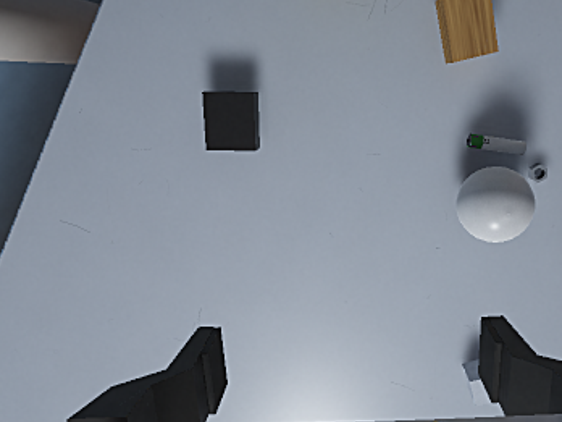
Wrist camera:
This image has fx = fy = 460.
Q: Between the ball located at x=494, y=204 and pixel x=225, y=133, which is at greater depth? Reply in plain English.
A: Of the ball located at x=494, y=204 and pixel x=225, y=133, the one farther from the camera is pixel x=225, y=133.
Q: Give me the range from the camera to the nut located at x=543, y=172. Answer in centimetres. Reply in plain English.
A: The nut located at x=543, y=172 appears at a camera distance of 33.5 cm.
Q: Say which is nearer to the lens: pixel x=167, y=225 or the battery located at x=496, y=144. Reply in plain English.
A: Of pixel x=167, y=225 and the battery located at x=496, y=144, the shallower in depth is the battery located at x=496, y=144.
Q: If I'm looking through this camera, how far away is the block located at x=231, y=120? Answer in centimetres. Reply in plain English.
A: From the viewpoint of this photo, the block located at x=231, y=120 is 34.1 cm away.
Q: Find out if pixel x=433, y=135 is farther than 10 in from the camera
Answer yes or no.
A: yes
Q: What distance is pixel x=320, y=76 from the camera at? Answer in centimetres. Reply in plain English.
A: The range from the camera to pixel x=320, y=76 is 34.2 cm.
